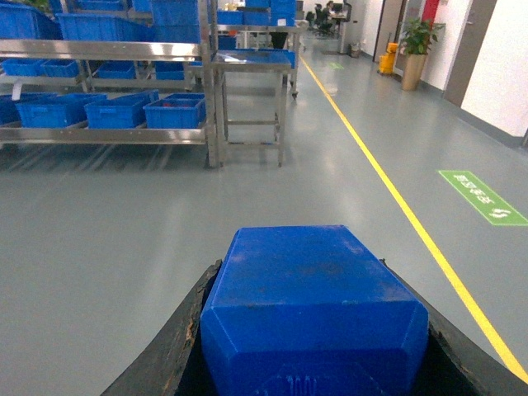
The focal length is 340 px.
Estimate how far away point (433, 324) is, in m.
0.072
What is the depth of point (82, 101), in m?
2.427
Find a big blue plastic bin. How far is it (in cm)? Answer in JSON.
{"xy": [166, 113], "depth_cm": 223.9}
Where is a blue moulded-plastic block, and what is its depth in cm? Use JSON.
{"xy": [307, 317], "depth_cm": 6.4}
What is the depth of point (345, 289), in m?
0.070
